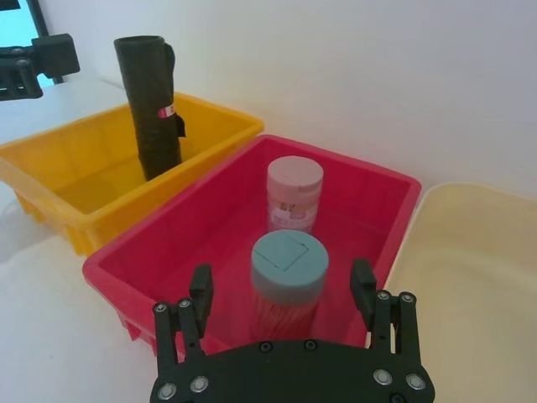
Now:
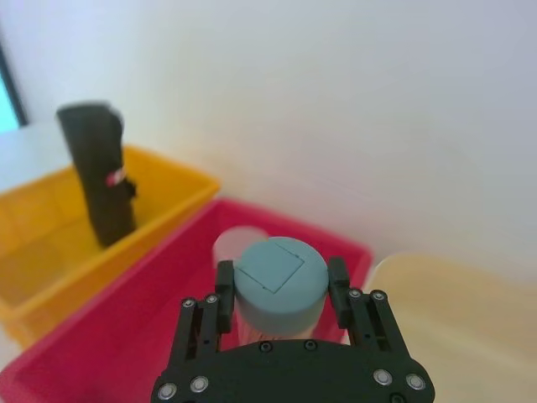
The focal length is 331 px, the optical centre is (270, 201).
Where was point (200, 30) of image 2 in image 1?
out of view
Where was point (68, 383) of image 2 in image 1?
[136, 285]
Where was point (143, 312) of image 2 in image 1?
[197, 233]
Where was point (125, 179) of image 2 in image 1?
[175, 114]
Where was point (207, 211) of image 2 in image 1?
[255, 145]
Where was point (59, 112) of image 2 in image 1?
[116, 42]
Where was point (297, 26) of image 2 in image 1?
out of view
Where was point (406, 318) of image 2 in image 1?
[452, 249]
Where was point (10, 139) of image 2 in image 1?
[52, 90]
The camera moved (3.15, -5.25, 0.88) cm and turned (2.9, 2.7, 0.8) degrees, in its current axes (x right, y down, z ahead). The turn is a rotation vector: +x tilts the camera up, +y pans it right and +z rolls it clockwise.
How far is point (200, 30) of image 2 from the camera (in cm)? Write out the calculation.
Match in image 1: out of view, so can't triangulate
Depth ≈ 38.2 cm
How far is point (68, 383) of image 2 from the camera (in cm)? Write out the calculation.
Match in image 1: (136, 285)
Lens distortion: small
Corrected for the turn = (136, 285) rotated by (-2.9, -2.7, -0.8) degrees = (117, 307)
Shift in y = 307 − 383 = -76 px
Pixels from centre = 307 − 201 = 106 px
Depth = (focal length × move down − pixels from centre × move ahead) / shift = (331 × (-5.25) − 106 × 0.88) / (-76) = (-1737.75 − 93.28) / (-76) = -1831.03 / (-76) = 24.1 cm
